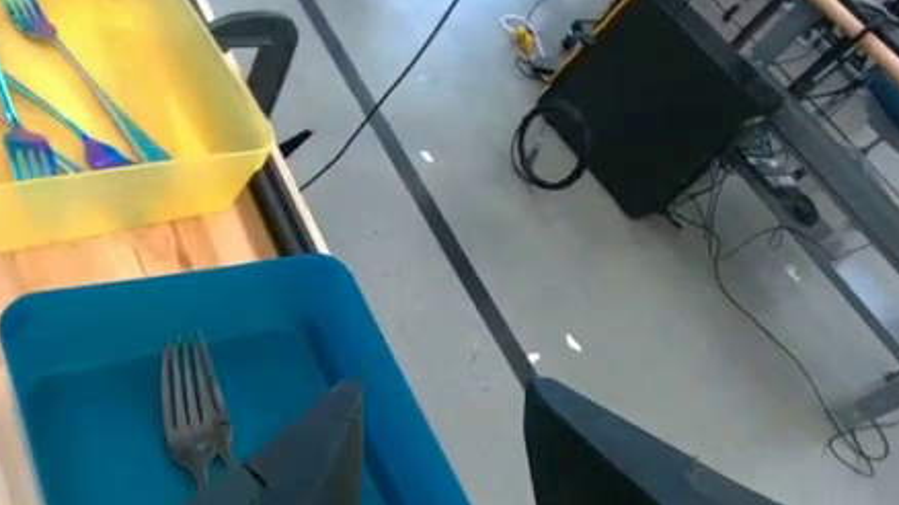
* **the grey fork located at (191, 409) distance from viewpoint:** 365 mm.
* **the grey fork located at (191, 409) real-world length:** 74 mm.
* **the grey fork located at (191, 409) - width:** 34 mm.
